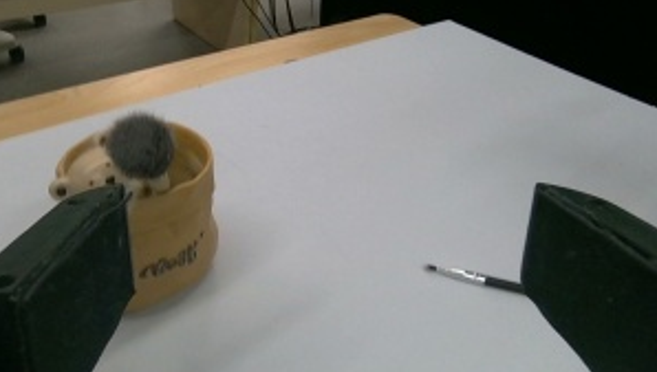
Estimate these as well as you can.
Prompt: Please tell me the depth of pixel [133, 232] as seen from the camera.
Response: 22.1 cm

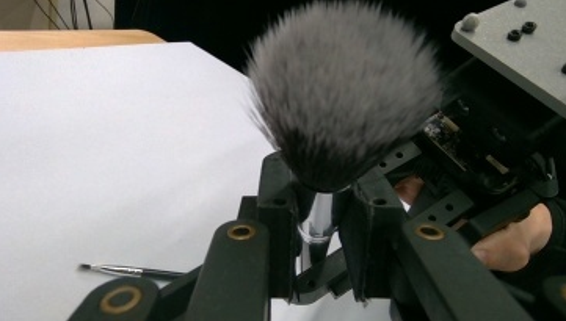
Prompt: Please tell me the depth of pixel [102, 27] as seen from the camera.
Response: 175.2 cm

